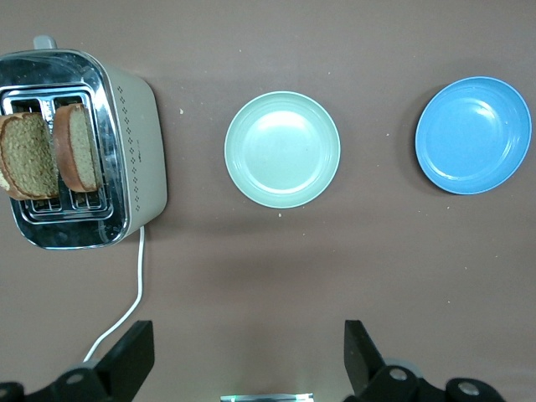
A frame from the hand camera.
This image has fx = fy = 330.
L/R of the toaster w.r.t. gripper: Left
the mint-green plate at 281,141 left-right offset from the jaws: Right 3 cm
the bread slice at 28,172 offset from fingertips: Left 28 cm, then up 8 cm, then forward 24 cm
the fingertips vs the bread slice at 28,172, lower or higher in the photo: Lower
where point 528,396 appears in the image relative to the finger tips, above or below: Below
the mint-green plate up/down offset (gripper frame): Up 14 cm
